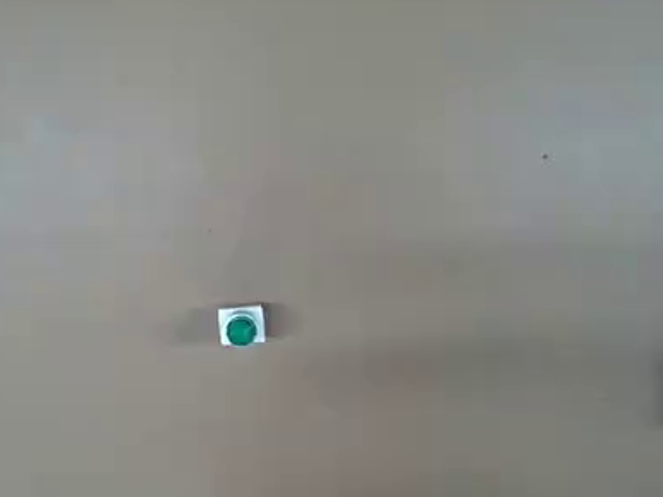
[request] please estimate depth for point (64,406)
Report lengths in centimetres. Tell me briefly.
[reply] The distance between the lens and point (64,406) is 57.0 cm.
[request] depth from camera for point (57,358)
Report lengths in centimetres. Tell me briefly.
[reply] Measured from the camera, point (57,358) is 56.8 cm away.
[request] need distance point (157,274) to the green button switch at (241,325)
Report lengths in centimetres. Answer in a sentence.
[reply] The vector from point (157,274) to the green button switch at (241,325) has a length of 10.2 cm.
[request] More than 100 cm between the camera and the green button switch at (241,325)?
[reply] No.
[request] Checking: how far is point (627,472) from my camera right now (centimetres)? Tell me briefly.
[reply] Point (627,472) has a depth from the camera of 63.5 cm.
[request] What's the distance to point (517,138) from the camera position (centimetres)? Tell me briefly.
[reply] In camera coordinates, point (517,138) has a depth of 61.0 cm.
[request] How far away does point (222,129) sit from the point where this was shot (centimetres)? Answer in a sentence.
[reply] Relative to the camera, point (222,129) sits at a depth of 57.9 cm.
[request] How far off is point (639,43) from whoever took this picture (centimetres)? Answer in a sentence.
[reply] From the viewpoint of this photo, point (639,43) is 61.9 cm away.
